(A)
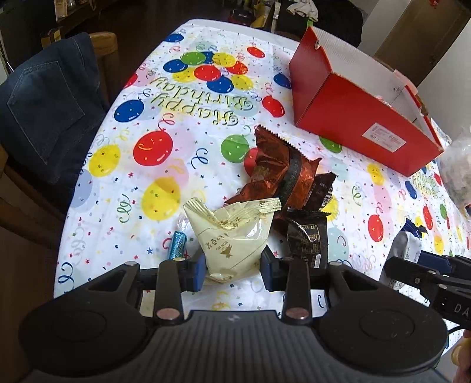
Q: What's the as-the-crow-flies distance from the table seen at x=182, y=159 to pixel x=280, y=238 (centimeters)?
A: 13.5 cm
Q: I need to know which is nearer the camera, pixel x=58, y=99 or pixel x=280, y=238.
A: Pixel x=280, y=238
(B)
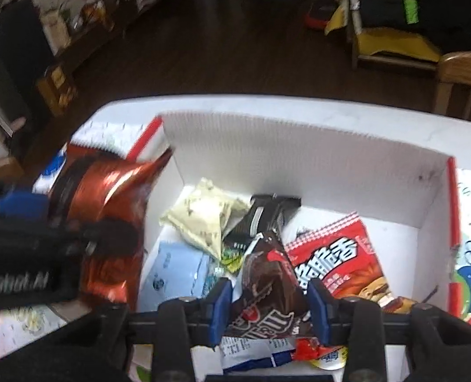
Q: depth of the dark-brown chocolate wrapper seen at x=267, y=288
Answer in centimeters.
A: 13.1 cm
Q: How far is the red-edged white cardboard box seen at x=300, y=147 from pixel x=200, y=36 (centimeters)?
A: 251.3 cm
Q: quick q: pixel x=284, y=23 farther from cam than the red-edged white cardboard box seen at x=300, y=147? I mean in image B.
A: Yes
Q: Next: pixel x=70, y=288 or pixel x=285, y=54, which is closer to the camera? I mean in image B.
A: Pixel x=70, y=288
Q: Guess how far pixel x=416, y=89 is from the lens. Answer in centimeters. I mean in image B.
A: 158.3 cm
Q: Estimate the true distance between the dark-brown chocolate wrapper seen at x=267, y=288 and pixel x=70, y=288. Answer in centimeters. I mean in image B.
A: 7.7 cm
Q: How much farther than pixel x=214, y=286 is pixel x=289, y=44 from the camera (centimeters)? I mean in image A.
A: 27.7 cm
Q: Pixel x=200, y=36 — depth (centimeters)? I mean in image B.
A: 245.3 cm
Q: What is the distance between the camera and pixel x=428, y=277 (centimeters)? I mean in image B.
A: 22.1 cm
